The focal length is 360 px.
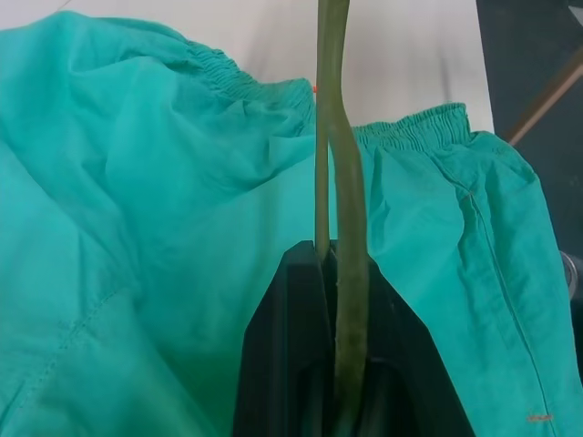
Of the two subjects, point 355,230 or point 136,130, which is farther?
point 136,130

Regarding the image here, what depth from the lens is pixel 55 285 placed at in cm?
13.3

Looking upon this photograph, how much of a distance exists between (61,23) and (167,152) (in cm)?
12.7

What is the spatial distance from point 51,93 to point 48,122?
2.3 centimetres

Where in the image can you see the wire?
(332, 137)

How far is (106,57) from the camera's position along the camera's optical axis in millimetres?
220

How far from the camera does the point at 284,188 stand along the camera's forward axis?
0.546 feet

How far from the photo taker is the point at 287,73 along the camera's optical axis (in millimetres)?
283

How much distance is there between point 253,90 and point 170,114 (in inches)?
2.60

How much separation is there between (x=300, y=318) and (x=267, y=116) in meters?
0.167

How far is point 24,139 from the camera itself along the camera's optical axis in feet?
0.608

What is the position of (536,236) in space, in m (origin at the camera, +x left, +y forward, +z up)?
(-0.132, 0.191, -0.008)

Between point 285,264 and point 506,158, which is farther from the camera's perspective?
point 506,158

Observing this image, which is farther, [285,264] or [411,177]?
[411,177]

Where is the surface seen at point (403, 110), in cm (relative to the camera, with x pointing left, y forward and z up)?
(-8.6, 27.7, 8.6)

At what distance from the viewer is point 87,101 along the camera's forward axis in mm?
208

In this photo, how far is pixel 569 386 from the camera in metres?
0.154

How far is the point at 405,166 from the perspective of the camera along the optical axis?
219mm
